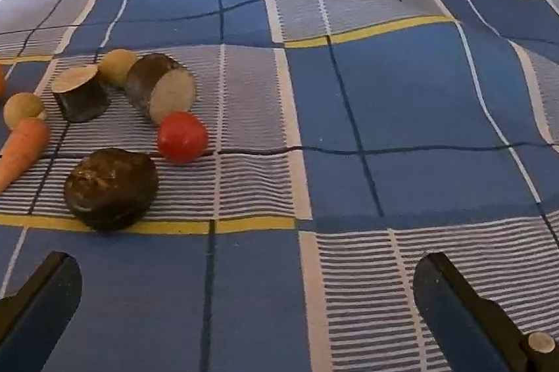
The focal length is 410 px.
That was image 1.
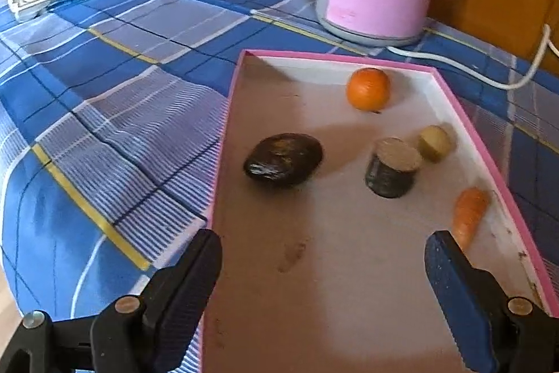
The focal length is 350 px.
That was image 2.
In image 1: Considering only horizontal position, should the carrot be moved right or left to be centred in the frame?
right
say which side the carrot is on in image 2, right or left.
right
